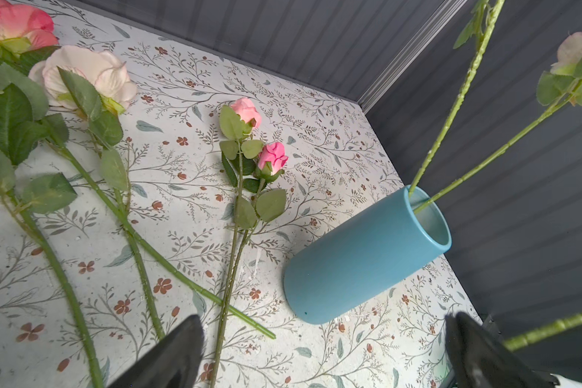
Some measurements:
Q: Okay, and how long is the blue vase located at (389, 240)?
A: That's around 22.0 cm.
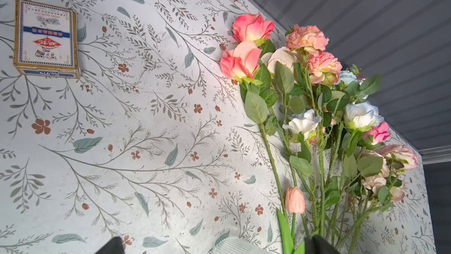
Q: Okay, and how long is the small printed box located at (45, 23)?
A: That's around 9.2 cm.
